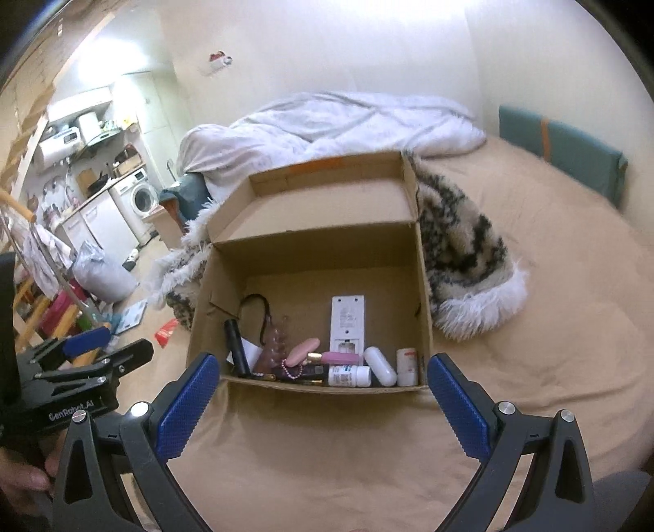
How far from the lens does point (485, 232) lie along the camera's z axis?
0.31 metres

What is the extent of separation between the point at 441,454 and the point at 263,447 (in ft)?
0.68

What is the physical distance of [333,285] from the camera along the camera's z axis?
14.57 inches

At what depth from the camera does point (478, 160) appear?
0.80m

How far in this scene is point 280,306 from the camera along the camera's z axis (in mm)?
378

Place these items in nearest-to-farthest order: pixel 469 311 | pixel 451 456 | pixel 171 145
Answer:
pixel 451 456 → pixel 469 311 → pixel 171 145

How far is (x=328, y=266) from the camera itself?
14.68 inches

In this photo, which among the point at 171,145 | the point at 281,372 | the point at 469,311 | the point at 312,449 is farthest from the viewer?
the point at 171,145

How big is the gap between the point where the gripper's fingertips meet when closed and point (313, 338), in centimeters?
20.7

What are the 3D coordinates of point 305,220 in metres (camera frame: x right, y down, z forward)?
(-0.025, -0.081, 0.315)

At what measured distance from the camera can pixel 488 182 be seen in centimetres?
63.3

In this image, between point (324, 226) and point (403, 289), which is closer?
point (324, 226)

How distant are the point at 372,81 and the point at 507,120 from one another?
0.88m

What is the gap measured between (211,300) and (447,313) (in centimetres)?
31.5

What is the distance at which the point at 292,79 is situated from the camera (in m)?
1.25

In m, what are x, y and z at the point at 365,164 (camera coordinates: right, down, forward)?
(0.068, -0.203, 0.390)

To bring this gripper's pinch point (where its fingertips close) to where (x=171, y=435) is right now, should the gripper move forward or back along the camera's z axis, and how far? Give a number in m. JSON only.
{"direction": "back", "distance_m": 0.068}

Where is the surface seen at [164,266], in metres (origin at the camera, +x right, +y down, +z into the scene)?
(-0.356, -0.039, 0.475)

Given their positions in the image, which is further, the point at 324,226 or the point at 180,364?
the point at 180,364

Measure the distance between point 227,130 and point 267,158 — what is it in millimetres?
216

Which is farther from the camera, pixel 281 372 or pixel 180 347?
pixel 180 347

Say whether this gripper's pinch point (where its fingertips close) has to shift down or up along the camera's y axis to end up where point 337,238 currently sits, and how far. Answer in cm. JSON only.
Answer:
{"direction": "up", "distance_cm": 9.2}

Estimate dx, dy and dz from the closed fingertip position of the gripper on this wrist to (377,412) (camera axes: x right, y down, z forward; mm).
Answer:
(59, 113, 134)

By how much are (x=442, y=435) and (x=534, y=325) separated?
214mm

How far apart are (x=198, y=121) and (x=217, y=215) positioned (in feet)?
5.92

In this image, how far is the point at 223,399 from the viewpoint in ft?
1.02

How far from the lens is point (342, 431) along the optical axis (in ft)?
0.83
